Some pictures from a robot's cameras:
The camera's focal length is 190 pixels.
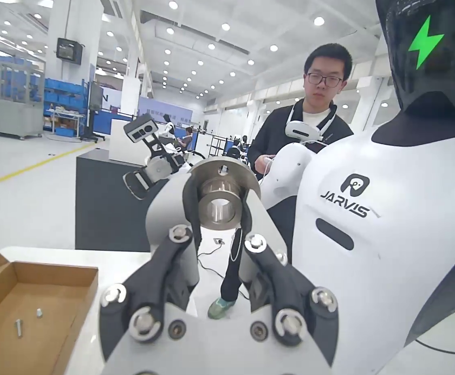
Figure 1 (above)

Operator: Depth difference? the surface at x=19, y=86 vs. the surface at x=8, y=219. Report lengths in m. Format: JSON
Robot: {"value_m": 2.20}
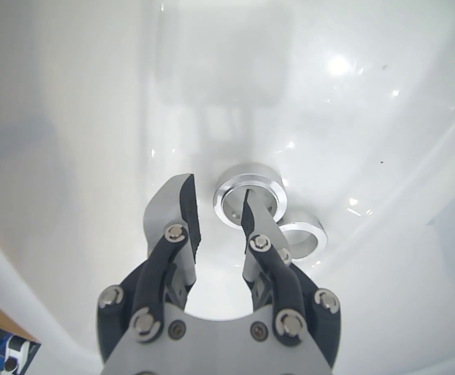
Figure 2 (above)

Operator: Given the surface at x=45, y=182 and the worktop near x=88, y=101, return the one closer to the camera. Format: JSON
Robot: {"value": "worktop near x=88, y=101"}
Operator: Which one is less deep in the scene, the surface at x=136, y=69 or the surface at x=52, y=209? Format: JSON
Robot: {"value": "surface at x=136, y=69"}
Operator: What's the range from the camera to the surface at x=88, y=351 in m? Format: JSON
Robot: {"value_m": 0.53}
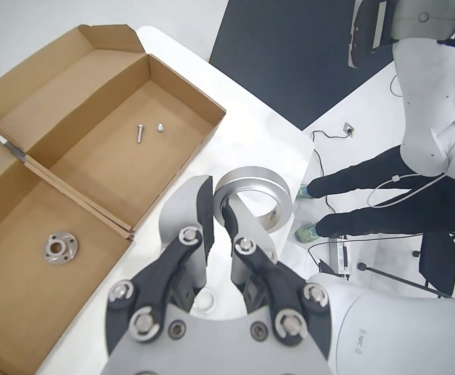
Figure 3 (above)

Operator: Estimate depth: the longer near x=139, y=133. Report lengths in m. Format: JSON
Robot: {"value_m": 0.41}
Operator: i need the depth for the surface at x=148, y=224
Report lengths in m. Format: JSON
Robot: {"value_m": 0.38}
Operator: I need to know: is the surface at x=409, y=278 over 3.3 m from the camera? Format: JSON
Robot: {"value": false}
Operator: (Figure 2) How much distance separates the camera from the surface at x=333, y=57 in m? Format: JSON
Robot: {"value_m": 0.09}
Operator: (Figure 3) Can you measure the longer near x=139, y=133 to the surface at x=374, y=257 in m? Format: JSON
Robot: {"value_m": 1.88}
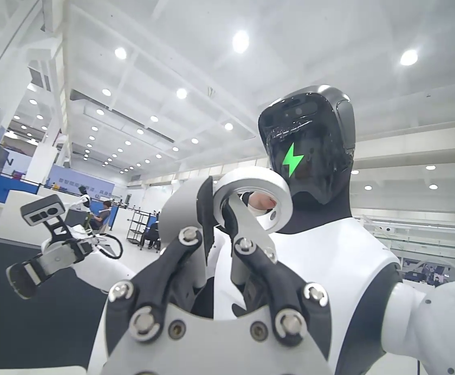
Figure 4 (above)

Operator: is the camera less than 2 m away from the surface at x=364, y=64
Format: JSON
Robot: {"value": false}
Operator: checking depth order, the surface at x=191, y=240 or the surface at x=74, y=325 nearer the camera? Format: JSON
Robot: {"value": "surface at x=191, y=240"}
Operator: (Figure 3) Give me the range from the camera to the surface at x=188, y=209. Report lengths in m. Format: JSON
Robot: {"value_m": 0.09}
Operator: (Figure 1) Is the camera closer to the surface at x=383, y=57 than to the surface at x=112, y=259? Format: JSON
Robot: {"value": false}
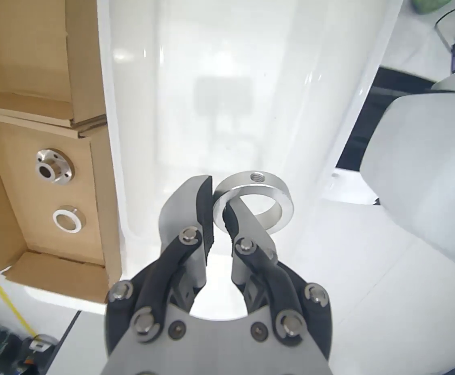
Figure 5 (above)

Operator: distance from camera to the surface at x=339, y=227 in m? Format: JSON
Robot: {"value_m": 1.24}
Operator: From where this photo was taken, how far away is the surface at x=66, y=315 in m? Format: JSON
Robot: {"value_m": 1.86}
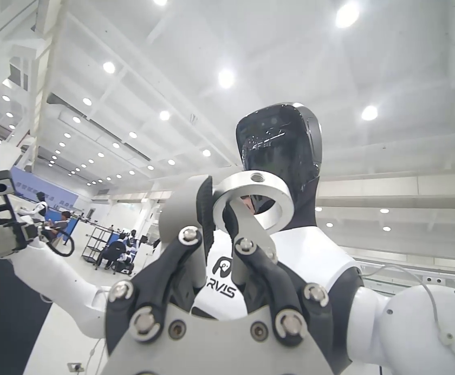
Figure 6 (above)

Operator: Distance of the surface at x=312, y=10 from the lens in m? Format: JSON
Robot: {"value_m": 3.22}
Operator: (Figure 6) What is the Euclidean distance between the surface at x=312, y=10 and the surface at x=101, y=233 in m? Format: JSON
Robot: {"value_m": 7.38}
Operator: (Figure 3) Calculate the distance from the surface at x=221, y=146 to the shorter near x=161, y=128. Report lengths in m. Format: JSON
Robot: {"value_m": 0.15}
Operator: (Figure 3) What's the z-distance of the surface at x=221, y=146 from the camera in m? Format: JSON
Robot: {"value_m": 0.49}
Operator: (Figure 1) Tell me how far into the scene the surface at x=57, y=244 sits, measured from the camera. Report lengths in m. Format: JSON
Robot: {"value_m": 1.55}
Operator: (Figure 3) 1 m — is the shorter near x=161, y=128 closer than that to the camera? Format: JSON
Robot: {"value": true}
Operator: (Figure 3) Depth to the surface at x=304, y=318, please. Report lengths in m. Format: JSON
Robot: {"value_m": 0.07}
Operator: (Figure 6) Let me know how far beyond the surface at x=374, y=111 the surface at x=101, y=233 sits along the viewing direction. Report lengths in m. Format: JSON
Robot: {"value_m": 1.41}
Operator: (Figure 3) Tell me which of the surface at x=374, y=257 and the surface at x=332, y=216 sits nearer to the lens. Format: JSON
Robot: {"value": "surface at x=332, y=216"}
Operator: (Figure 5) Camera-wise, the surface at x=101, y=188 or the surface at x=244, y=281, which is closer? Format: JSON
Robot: {"value": "surface at x=244, y=281"}
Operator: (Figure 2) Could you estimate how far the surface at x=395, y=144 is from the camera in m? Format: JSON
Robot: {"value_m": 0.11}
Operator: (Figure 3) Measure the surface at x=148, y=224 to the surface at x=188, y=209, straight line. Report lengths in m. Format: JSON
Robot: {"value_m": 0.32}
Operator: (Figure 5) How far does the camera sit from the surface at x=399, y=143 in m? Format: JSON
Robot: {"value_m": 0.27}
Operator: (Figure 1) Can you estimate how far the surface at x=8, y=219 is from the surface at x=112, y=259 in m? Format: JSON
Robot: {"value_m": 2.01}
